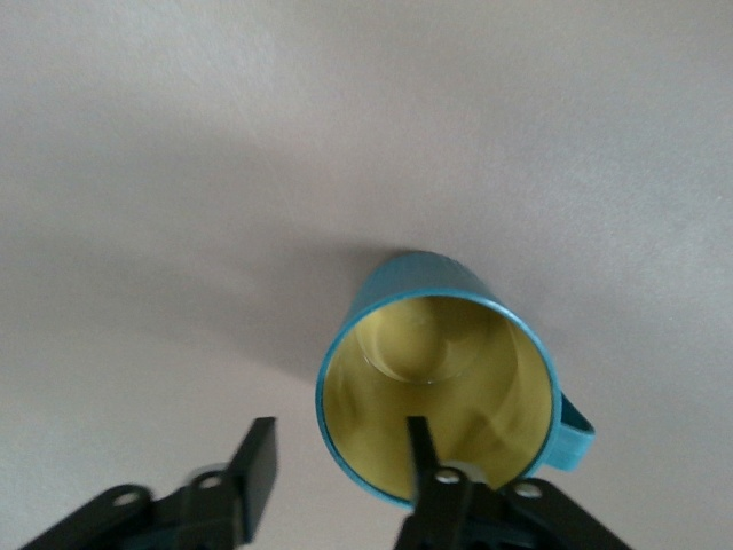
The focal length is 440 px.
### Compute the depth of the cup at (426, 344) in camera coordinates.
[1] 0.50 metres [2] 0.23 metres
2

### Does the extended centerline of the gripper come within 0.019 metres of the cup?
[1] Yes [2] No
2

